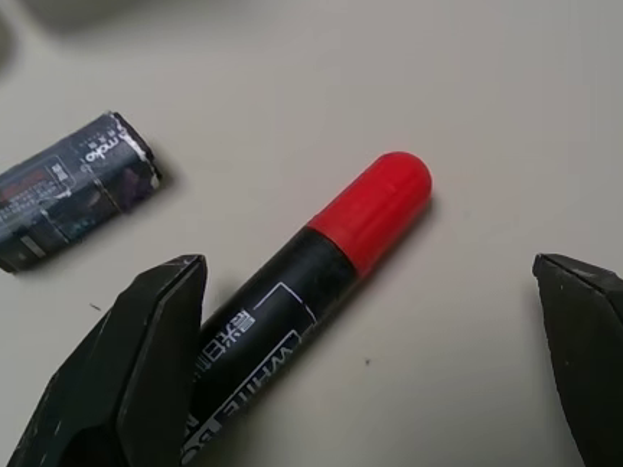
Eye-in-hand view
> Check which of the red-and-black marker at <292, 288> and pixel <20, 67> is farther from the camera.
Pixel <20, 67>
> Check which of pixel <319, 123> and pixel <241, 332> is farther from the camera.
Pixel <319, 123>
> Check which of pixel <437, 369> and pixel <567, 90> is farther from the camera.
Pixel <567, 90>
> What's the depth of pixel <71, 322> in this frame? Use mm.
130 mm
> Guess how far pixel <199, 274> is from the lens. Use mm.
118 mm
